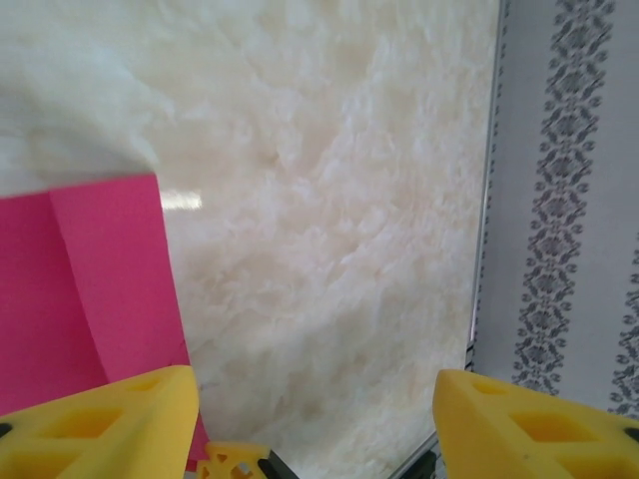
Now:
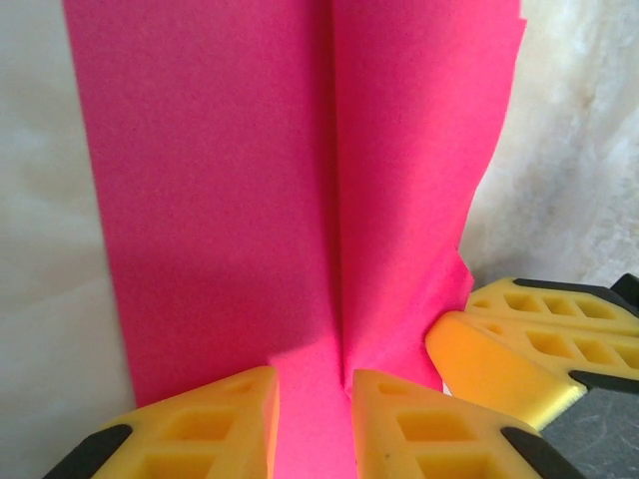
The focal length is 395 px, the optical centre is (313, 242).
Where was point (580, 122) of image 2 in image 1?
[274, 171]
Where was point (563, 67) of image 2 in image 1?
[233, 155]
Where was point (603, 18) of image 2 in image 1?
[252, 120]
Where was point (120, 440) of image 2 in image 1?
on the gripper
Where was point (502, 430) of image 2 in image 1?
on the gripper
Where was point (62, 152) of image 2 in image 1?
out of view
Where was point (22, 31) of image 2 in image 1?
out of view
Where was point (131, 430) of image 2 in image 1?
on the gripper
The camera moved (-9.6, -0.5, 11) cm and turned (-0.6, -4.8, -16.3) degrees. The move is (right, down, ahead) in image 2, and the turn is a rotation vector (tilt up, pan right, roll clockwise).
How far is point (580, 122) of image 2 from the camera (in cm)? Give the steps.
In image 1: (274, 171)
Lens distortion: small
Without the rotation = (274, 171) rotated by (0.6, 4.8, 16.3) degrees = (329, 164)
Parallax in x = 329 − 580 = -251 px
Pixels from centre = 329 − 313 = 16 px
Depth = (focal length × move right − pixels from centre × move ahead) ÷ parallax = (395 × (-9.6) − 16 × 11) ÷ (-251) = (-3792 − 176) ÷ (-251) = -3968 ÷ (-251) = 15.8 cm
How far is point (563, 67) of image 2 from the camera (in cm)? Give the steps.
In image 1: (233, 155)
Lens distortion: small
Without the rotation = (233, 155) rotated by (0.6, 4.8, 16.3) degrees = (294, 137)
Parallax in x = 294 − 563 = -269 px
Pixels from centre = 294 − 313 = -19 px
Depth = (focal length × move right − pixels from centre × move ahead) ÷ parallax = (395 × (-9.6) − (-19) × 11) ÷ (-269) = (-3792 − (-209)) ÷ (-269) = -3583 ÷ (-269) = 13.3 cm
